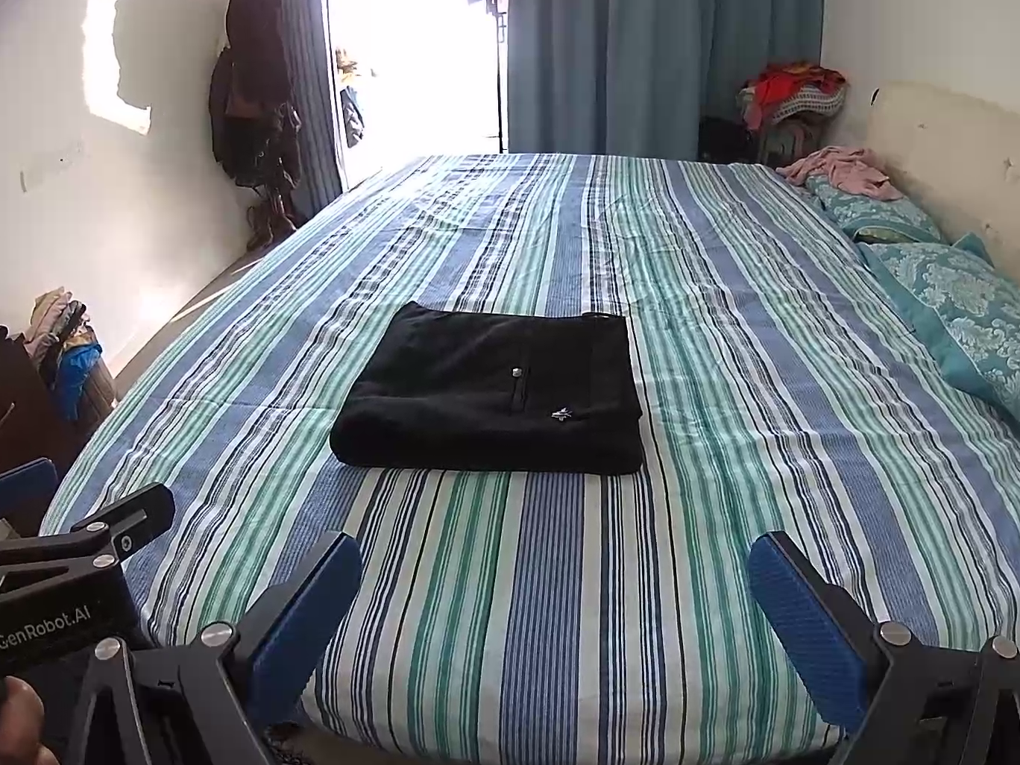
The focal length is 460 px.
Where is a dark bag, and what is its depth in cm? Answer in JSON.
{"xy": [485, 392], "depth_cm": 46.4}
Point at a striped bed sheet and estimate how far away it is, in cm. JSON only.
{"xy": [551, 625], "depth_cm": 31.1}
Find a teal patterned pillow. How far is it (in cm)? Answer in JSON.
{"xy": [940, 298], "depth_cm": 60.6}
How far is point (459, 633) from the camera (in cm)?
30.1
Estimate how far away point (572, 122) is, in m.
2.147
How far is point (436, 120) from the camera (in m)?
2.746
